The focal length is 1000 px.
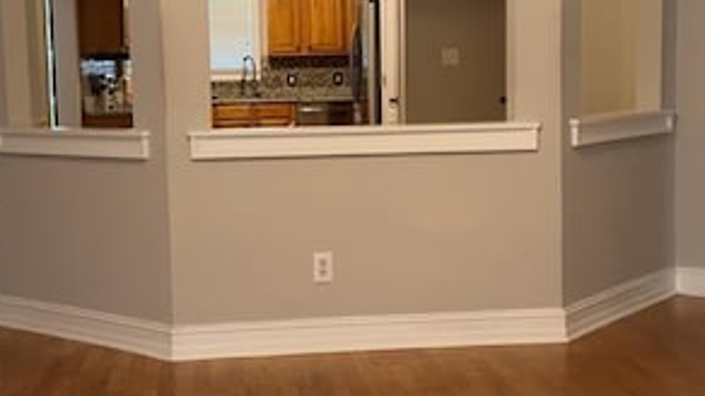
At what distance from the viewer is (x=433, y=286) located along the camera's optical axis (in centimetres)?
400

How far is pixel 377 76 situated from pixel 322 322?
14.9 feet

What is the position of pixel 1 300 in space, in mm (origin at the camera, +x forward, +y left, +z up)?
(4396, 1555, -453)

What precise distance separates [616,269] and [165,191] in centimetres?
200

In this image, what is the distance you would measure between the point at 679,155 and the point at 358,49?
4.62m

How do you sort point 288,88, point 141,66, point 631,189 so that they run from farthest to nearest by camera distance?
point 288,88, point 631,189, point 141,66

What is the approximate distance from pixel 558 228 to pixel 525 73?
0.63 metres

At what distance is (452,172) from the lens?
3.95 m

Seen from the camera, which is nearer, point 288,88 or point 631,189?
point 631,189

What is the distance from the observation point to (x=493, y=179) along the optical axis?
156 inches

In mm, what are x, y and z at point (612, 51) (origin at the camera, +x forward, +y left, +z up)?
(5358, -1372, 777)

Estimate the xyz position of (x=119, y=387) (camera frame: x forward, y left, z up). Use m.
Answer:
(3.51, 0.82, -0.66)

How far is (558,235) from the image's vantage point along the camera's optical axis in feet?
13.2

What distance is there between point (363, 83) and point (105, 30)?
3181 mm

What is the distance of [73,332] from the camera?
4.13 metres

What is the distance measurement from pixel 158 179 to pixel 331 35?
18.7 ft

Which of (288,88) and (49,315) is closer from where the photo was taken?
(49,315)

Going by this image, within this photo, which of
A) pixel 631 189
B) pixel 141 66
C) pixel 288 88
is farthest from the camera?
pixel 288 88

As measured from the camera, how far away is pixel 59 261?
13.7 ft

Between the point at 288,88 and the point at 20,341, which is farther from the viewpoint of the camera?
the point at 288,88

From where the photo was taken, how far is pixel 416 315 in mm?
4001

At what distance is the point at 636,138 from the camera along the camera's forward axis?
4.46 m

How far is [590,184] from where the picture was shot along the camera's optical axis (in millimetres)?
4197
